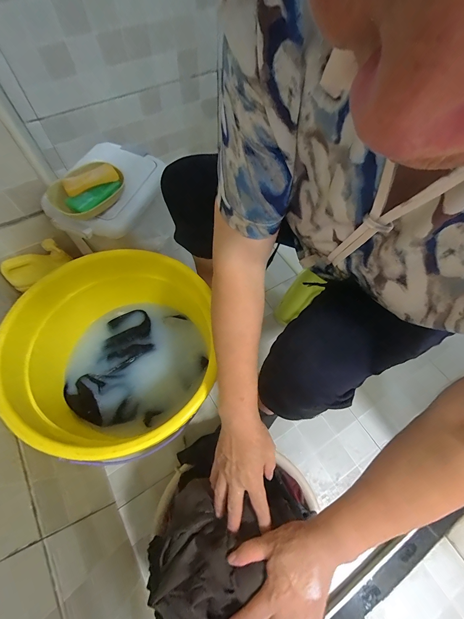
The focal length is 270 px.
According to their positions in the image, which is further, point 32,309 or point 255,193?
point 32,309

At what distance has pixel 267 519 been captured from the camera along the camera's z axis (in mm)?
362

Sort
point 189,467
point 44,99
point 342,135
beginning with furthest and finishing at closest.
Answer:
point 44,99 → point 189,467 → point 342,135

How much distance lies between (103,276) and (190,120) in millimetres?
794

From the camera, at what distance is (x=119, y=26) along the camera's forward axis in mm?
761

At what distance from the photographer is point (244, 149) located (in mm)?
254

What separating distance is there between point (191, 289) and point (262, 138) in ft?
1.262

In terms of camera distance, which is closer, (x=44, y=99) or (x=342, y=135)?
(x=342, y=135)

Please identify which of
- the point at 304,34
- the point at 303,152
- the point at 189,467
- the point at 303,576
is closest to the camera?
the point at 304,34

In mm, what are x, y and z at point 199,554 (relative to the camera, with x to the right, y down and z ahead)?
(-44, 328, 366)

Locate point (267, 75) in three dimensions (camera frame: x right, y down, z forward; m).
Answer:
(0.026, -0.172, 0.201)

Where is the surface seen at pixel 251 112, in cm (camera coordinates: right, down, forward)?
(1.7, -16.6, 23.0)

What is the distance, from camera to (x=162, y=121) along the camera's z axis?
0.977 meters

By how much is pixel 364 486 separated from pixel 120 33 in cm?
119.1

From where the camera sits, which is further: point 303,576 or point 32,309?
point 32,309

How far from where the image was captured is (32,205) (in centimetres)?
61.7

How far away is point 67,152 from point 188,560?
119.5 centimetres

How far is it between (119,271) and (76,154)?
0.704 m

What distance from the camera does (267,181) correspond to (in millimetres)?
270

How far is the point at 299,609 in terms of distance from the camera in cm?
31.0

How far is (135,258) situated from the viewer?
0.556m

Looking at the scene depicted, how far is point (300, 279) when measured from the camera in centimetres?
72.1

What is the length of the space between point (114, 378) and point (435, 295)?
1.902 ft
